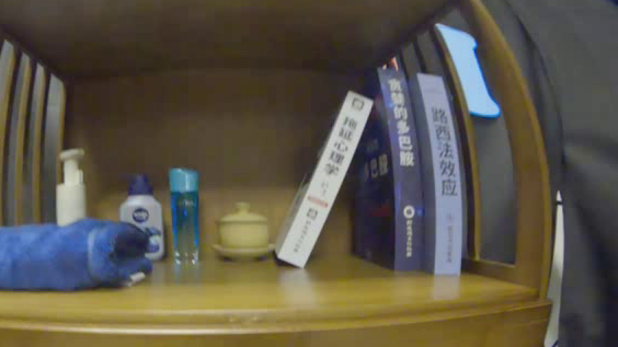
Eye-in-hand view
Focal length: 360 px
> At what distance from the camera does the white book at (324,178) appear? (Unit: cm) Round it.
42 centimeters
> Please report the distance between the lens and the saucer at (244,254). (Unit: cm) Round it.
44 centimeters
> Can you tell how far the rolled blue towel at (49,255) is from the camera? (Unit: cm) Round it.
21 centimeters
